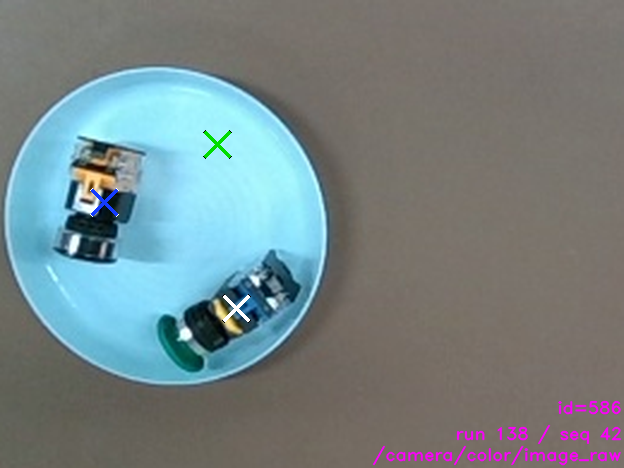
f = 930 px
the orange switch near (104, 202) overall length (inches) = 3
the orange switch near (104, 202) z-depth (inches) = 20
